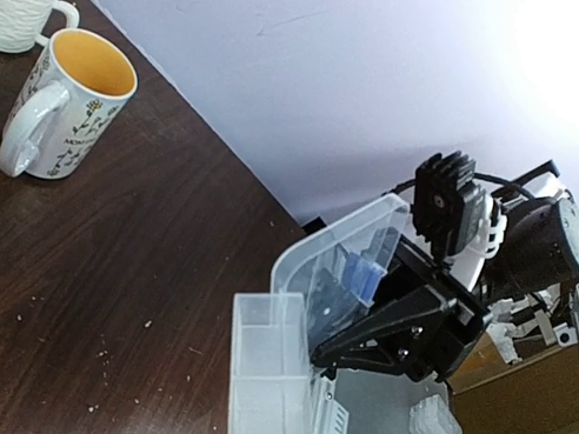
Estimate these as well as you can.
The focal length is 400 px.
**Are the camera and the box located at <273, 405> more than 5 centimeters apart?**
yes

**Which is closer: the surface at <28, 107>, the surface at <325, 55>? Answer in a sentence.**
Of the two, the surface at <28, 107> and the surface at <325, 55>, the one nearest the camera is the surface at <28, 107>.

**Estimate, in the real 3D scene, the distance from the surface at <28, 107> to the box located at <273, 405>. No need to be exact. Reply in plain English.**
Straight-line distance, the surface at <28, 107> to the box located at <273, 405>: 26 centimeters.

**Depth-wise, the surface at <165, 174> or the surface at <167, 78>: which comes first? Answer in a sentence.**
In this photo, of the surface at <165, 174> and the surface at <167, 78>, the one closer to the camera is the surface at <165, 174>.

**At what distance from the camera does the surface at <430, 351> appear? No need to be exact. Answer in a sentence.**
In camera coordinates, the surface at <430, 351> has a depth of 24 centimeters.

**So how far away from us is the surface at <398, 251> in this picture? No need to be exact. Answer in a sentence.**
By my estimate, the surface at <398, 251> is 25 centimeters from the camera.

**how far is the surface at <430, 351> from the surface at <398, 251> in real life
No need to be exact. Answer in a sentence.**
Between the surface at <398, 251> and the surface at <430, 351>, the distance is 7 centimeters.

**Give me the range from the camera to the surface at <138, 19>. No need to be exact. Answer in a sentence.**
In camera coordinates, the surface at <138, 19> has a depth of 61 centimeters.

